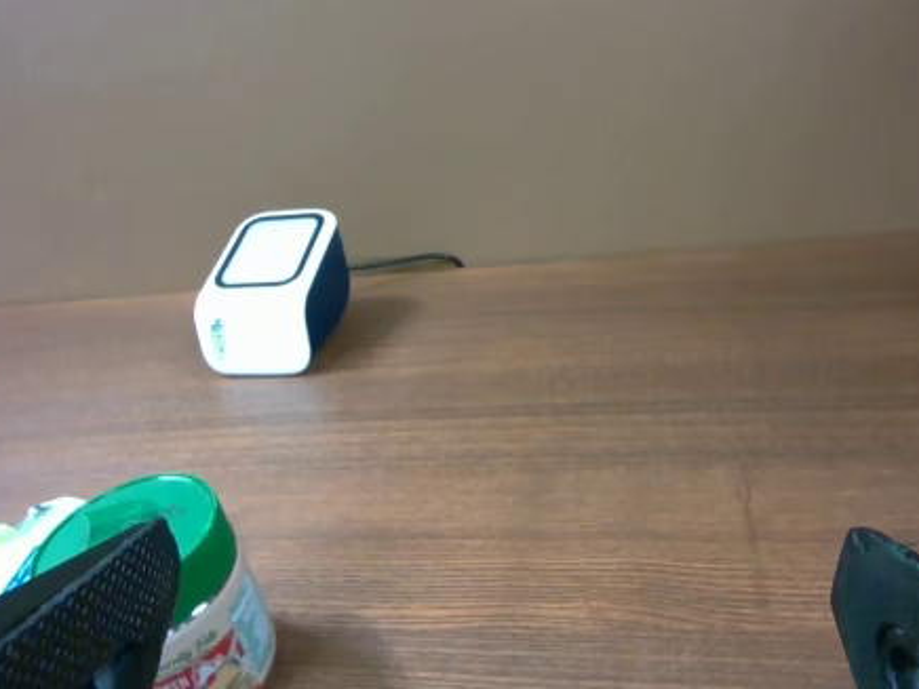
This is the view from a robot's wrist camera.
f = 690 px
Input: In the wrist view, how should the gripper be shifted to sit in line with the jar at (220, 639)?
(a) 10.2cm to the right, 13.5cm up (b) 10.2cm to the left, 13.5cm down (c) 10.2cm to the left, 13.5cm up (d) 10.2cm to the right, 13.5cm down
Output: b
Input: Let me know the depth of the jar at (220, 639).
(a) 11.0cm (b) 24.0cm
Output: b
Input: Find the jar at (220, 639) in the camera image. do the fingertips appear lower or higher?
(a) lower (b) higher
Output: b
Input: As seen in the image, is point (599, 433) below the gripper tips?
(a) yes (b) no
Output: b
